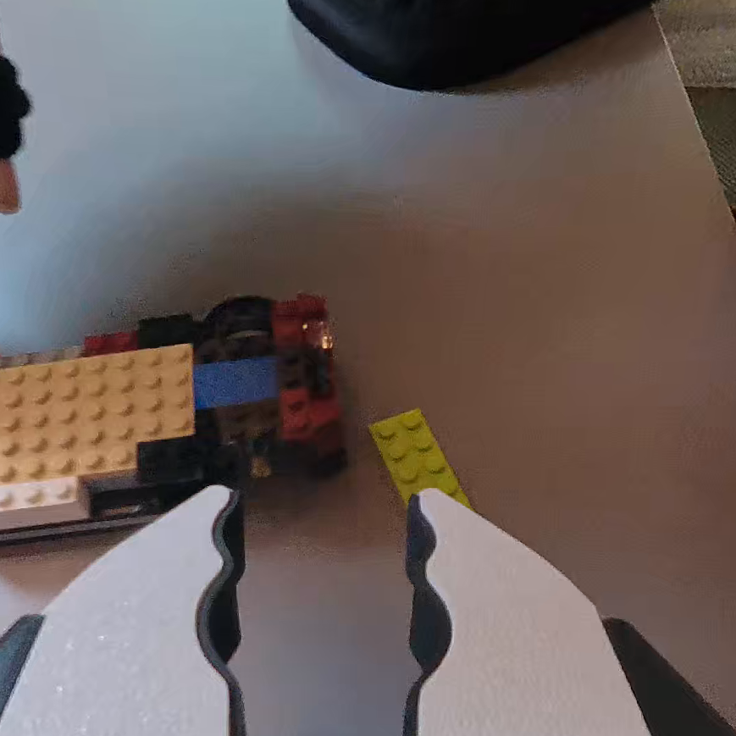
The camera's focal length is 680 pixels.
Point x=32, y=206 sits 28 centimeters from the camera.
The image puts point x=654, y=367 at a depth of 22 centimeters.
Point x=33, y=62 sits 33 centimeters from the camera.
